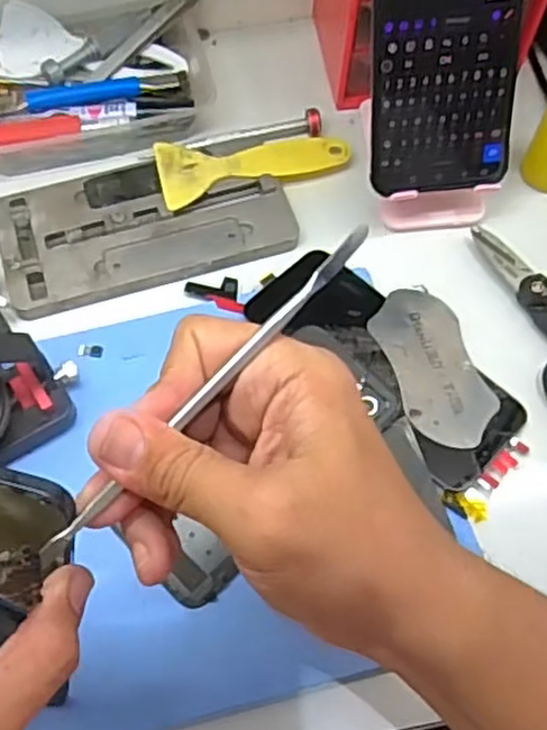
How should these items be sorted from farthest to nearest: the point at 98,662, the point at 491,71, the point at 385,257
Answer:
the point at 385,257
the point at 491,71
the point at 98,662

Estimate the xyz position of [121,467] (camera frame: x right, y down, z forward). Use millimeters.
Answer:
(-48, 32, 233)

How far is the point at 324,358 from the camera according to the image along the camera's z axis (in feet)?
0.82

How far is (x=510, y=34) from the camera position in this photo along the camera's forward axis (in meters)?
0.42

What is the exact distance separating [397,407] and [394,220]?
0.14 m

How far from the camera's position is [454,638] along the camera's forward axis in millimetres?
241

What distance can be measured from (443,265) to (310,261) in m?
0.08

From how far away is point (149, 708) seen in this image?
13.75 inches

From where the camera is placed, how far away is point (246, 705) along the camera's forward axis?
0.35 m

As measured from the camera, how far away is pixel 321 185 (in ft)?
1.62

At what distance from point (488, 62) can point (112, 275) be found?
240mm

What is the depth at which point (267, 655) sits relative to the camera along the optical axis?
358 millimetres

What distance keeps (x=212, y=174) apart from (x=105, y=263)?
0.09 meters

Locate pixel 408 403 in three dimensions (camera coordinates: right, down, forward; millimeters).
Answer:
(73, 22, 419)

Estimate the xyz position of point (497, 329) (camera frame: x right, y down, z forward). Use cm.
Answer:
(12.9, -2.0, 45.2)

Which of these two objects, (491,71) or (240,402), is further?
(491,71)

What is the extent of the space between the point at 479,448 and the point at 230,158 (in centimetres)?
23.8

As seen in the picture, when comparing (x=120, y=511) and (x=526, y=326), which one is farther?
(x=526, y=326)

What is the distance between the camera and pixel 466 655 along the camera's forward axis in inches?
9.58

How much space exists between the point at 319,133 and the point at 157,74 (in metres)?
0.12

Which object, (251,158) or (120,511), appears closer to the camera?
(120,511)

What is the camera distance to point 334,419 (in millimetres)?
236

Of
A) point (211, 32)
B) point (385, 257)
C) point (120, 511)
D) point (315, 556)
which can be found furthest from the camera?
point (211, 32)
